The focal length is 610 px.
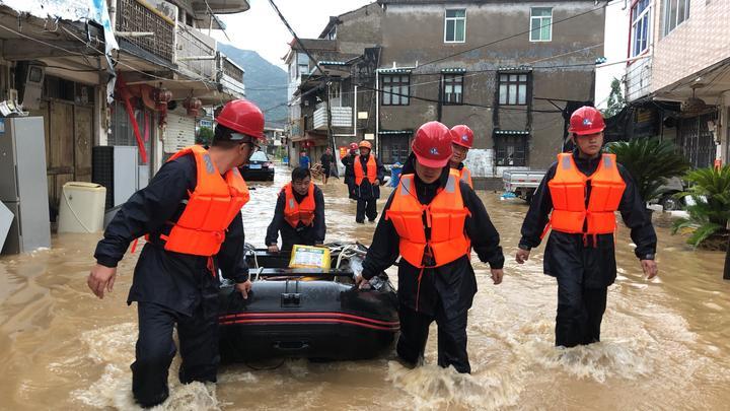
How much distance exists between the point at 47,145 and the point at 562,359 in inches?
400

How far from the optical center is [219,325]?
4.02m

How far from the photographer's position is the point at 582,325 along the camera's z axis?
446 centimetres

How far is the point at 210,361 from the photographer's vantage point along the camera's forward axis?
371cm

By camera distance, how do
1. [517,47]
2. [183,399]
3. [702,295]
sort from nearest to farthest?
[183,399], [702,295], [517,47]

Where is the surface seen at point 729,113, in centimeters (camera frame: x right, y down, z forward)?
(814, -206, 1364)

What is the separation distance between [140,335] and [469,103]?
94.6ft

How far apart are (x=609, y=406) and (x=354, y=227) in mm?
8875

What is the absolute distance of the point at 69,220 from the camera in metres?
10.2

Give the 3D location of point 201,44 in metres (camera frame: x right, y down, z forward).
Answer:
(-4.62, -4.55, 17.23)

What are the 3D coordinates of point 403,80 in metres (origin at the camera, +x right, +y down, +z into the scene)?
(1.95, -6.39, 31.28)

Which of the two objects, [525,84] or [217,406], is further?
[525,84]

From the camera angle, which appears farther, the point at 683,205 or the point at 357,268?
the point at 683,205

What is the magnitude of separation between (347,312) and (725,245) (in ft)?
26.4

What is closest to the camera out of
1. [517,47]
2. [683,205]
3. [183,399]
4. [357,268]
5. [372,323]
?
[183,399]

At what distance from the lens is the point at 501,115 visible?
30.6 meters

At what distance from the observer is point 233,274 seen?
12.5 ft

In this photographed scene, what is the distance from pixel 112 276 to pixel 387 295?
201 cm

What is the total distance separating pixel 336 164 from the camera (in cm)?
3331

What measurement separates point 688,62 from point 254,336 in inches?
496

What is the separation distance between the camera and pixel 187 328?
3521mm

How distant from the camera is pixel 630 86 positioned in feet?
61.3

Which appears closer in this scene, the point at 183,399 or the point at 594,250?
the point at 183,399
